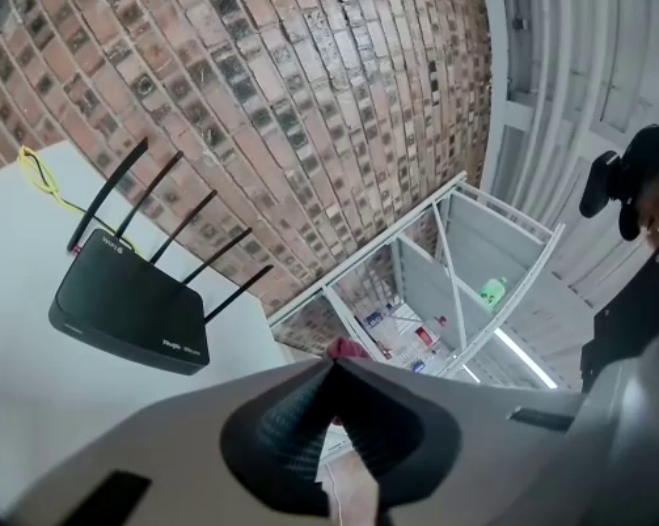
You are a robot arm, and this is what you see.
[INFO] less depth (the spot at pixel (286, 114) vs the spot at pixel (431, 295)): the spot at pixel (286, 114)
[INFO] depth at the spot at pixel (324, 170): 61.4 centimetres
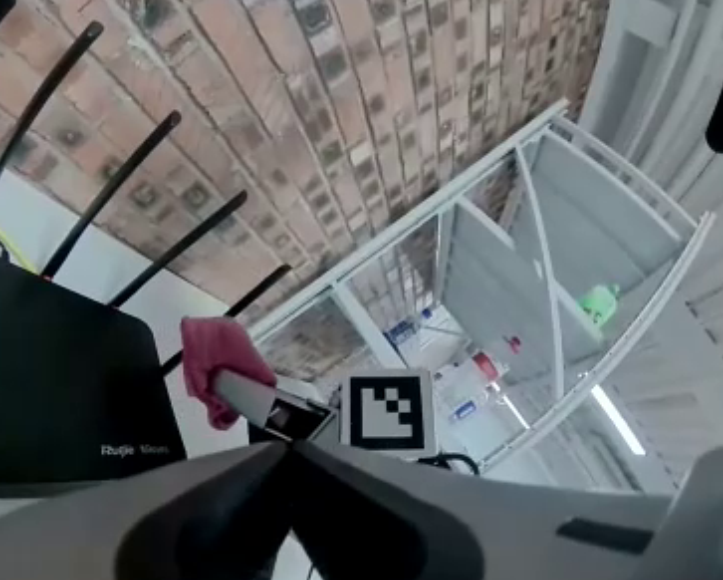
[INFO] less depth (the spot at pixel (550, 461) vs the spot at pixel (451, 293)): the spot at pixel (451, 293)
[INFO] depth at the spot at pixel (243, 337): 26.9 centimetres
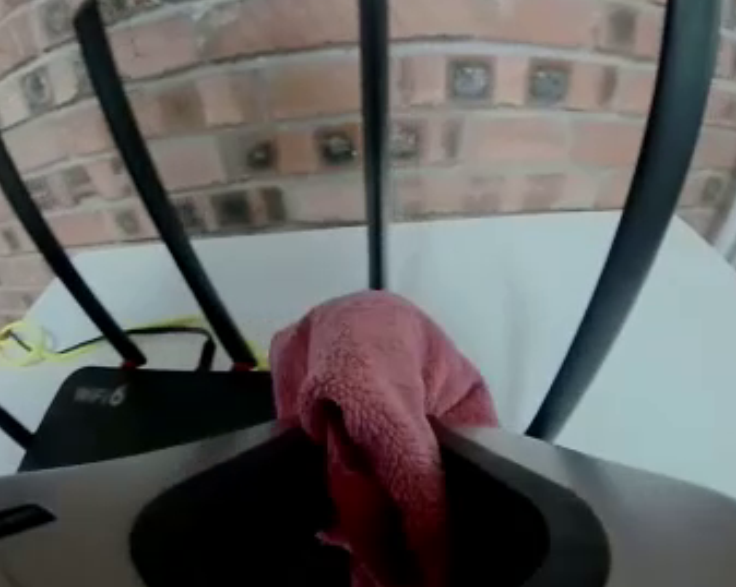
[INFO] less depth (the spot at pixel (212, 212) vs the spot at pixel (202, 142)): the spot at pixel (202, 142)
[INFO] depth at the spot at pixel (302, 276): 31.2 centimetres
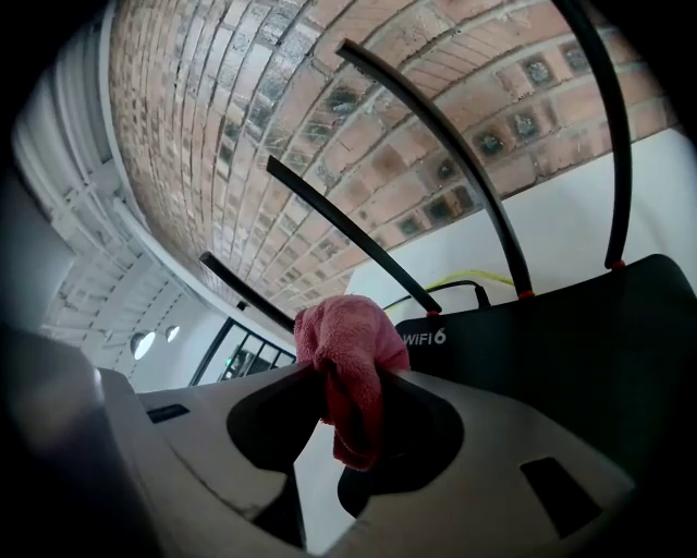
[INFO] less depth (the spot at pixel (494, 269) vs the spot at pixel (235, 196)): the spot at pixel (494, 269)
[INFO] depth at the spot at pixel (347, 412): 7.7 centimetres
